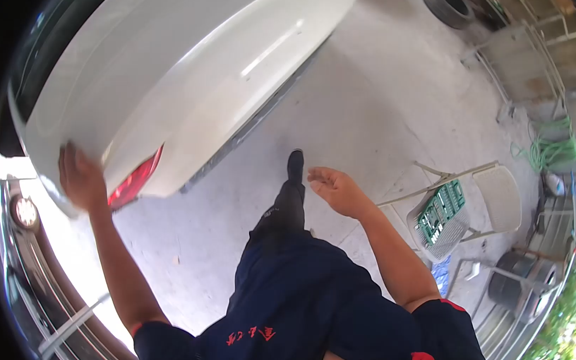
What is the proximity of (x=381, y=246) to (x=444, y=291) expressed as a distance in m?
1.925

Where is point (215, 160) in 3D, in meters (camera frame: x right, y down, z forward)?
(-0.313, -0.086, 0.889)

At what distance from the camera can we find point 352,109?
1449mm

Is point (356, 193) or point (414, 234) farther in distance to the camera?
point (414, 234)

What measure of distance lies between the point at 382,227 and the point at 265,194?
1105 mm

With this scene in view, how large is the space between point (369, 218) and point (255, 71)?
0.492 meters

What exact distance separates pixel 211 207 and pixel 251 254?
0.951 meters

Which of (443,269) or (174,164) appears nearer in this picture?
(174,164)

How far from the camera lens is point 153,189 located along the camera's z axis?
545mm

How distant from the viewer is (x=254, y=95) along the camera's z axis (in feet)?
2.056

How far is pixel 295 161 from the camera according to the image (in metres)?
1.291

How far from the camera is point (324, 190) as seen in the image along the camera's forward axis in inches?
16.90

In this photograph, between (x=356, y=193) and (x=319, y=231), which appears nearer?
(x=356, y=193)

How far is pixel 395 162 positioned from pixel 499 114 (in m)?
1.746

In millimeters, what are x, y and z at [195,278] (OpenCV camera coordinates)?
(-723, 715, 1392)

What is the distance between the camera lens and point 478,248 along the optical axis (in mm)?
1459

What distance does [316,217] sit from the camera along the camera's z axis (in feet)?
4.383

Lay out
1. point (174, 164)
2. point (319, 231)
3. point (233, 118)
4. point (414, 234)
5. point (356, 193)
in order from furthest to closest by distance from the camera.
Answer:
point (319, 231) > point (414, 234) > point (233, 118) > point (174, 164) > point (356, 193)

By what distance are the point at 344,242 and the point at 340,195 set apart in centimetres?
110.7

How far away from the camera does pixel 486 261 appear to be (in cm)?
147.7

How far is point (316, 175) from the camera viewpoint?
484mm

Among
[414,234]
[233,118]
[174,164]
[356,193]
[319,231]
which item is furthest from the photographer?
[319,231]

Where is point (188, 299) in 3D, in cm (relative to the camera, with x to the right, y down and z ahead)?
(-83.6, 92.3, 140.9)
